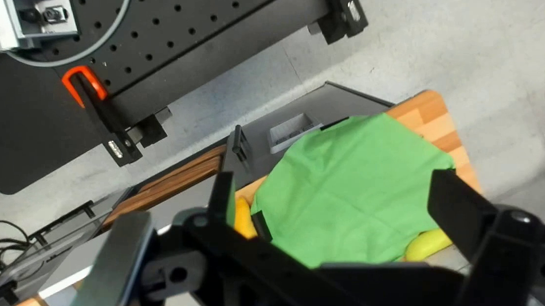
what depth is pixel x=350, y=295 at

The camera is 7.6cm from pixel x=350, y=295.

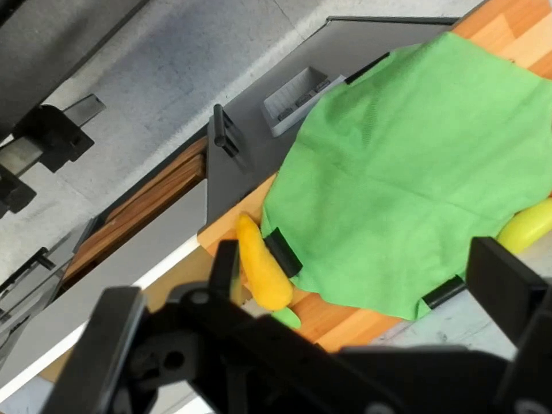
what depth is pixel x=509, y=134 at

The camera is 39.5cm from pixel x=509, y=134.

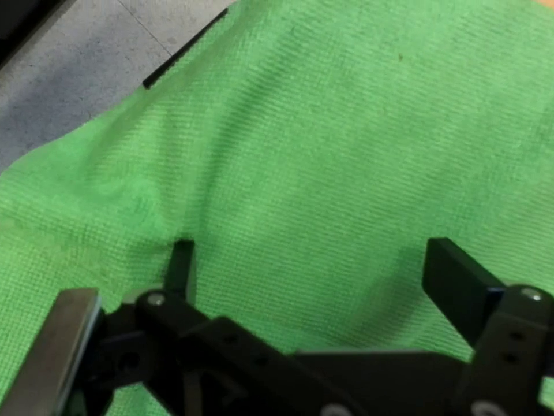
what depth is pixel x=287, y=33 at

The camera is 16.0cm from pixel x=287, y=33.

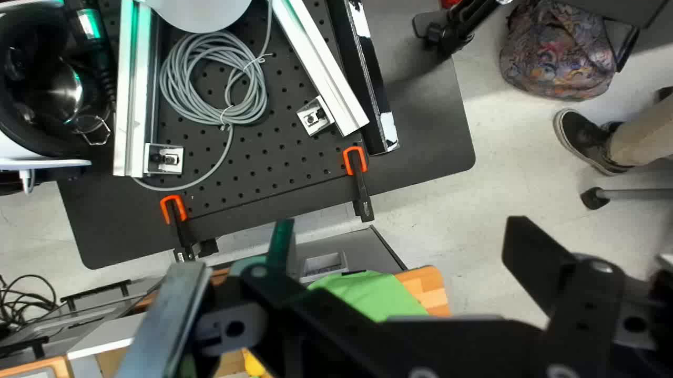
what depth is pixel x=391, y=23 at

The camera is 56.4cm from pixel x=391, y=23.

